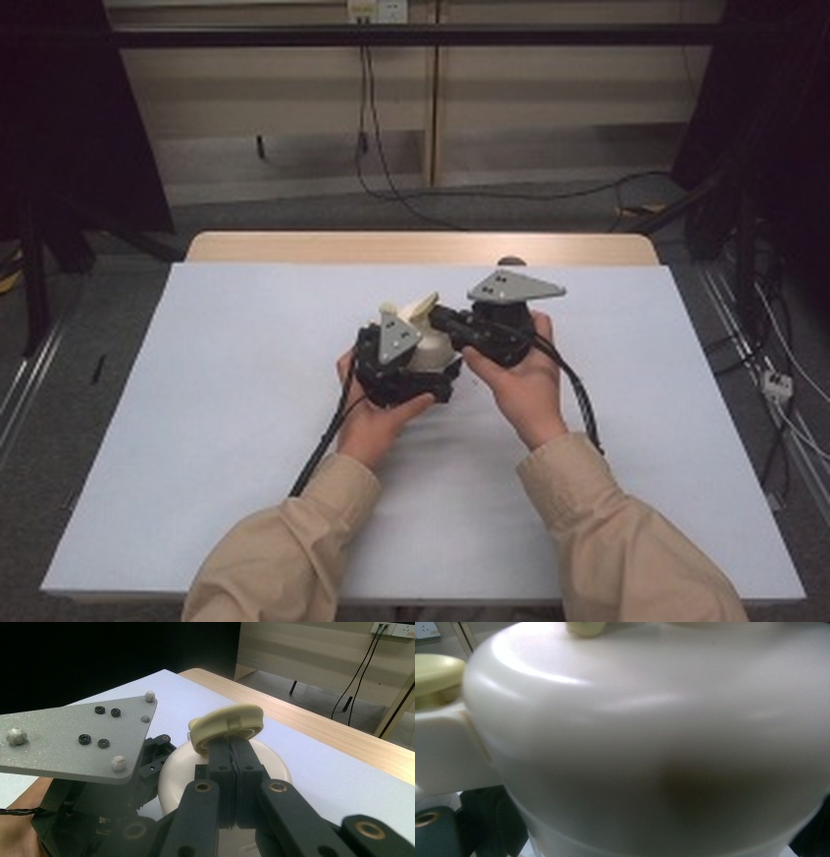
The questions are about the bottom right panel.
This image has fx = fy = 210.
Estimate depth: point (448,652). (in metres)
1.013 m
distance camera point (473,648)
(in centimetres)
107.2 cm
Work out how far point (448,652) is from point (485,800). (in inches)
51.9 in
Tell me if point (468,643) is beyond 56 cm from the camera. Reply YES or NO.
YES
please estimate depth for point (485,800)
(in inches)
2.2 in
